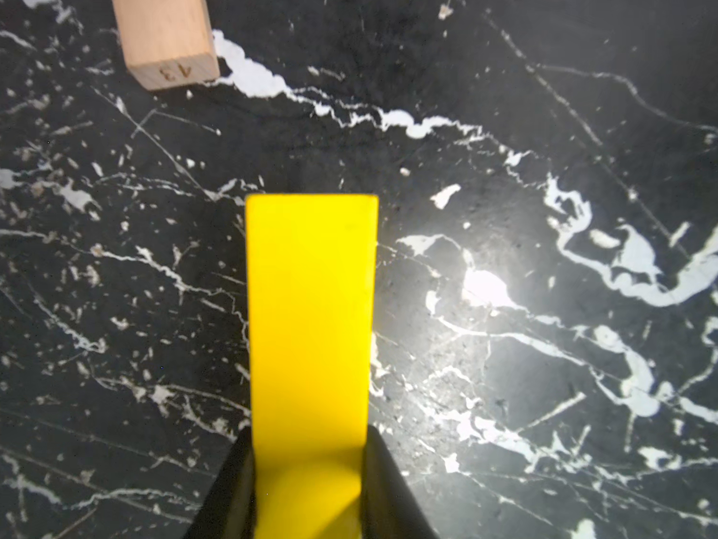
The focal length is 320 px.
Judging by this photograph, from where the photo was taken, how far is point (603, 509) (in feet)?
0.466

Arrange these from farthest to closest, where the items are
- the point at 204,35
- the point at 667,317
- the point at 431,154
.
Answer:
the point at 667,317
the point at 431,154
the point at 204,35

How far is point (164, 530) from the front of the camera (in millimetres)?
103

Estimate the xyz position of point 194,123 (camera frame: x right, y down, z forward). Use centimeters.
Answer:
(-5.5, -4.5, 9.9)

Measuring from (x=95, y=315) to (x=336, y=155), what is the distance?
0.313ft

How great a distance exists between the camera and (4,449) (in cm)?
9.0

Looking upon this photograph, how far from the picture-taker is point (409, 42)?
0.114 meters

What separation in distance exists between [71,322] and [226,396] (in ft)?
0.183

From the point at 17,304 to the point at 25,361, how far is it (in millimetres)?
18

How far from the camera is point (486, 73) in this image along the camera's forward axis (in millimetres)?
122

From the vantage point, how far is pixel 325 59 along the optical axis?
10.8cm

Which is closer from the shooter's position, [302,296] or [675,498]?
[302,296]

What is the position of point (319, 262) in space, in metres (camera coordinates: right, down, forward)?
(-0.008, -0.001, 0.060)

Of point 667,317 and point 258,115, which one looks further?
point 667,317

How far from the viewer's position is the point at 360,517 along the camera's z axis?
74 mm

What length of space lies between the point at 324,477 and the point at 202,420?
0.189ft

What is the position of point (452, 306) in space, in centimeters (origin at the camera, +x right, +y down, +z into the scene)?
(3.3, 1.2, 12.3)

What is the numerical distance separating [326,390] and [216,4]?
0.118 meters

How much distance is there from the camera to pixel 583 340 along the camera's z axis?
0.136 meters

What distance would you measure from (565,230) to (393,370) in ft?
0.265

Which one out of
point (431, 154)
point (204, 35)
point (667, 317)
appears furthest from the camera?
point (667, 317)

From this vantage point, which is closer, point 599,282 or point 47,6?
point 47,6

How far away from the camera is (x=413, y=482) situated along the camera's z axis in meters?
0.123
